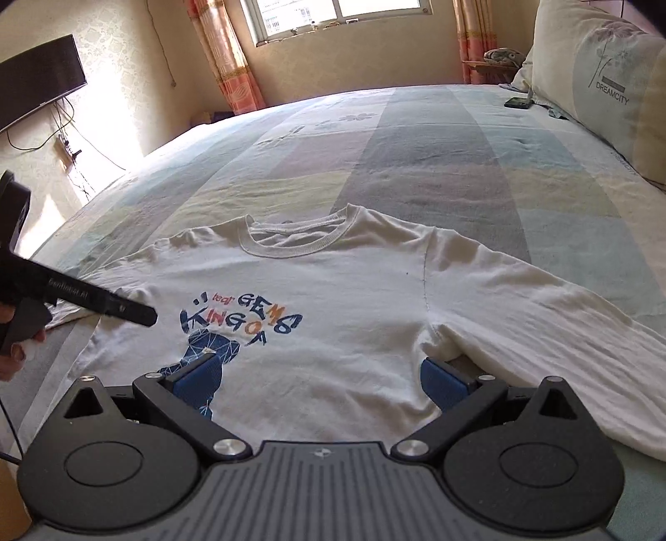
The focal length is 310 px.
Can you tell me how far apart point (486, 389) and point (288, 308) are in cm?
22.2

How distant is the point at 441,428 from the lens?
0.063 metres

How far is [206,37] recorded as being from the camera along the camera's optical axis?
70.26 inches

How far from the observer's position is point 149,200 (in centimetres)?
67.0

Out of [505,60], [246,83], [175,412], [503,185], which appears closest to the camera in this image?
[175,412]

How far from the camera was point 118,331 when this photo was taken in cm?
32.4

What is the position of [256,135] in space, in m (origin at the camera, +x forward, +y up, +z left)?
(0.872, 0.472, 0.207)

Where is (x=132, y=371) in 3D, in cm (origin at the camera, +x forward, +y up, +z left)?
(27.1, -8.9, 19.9)

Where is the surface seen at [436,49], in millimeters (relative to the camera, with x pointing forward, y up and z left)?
(1604, 1666, -796)

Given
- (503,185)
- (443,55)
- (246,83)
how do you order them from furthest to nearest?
(246,83) → (443,55) → (503,185)

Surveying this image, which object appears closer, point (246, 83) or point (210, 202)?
point (210, 202)

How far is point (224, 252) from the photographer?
0.388 meters

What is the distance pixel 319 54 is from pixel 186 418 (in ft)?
8.344

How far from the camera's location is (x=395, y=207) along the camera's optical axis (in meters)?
0.367

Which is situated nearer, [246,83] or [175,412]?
[175,412]

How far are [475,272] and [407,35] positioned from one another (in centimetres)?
225.9

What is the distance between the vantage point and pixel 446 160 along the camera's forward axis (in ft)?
1.436

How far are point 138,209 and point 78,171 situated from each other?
4.527 ft

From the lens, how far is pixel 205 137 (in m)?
1.173

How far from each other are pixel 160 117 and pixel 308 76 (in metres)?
1.203

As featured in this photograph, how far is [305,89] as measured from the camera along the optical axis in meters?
2.098

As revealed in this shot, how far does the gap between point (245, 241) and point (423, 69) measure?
2.177 m

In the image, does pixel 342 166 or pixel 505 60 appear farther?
pixel 505 60
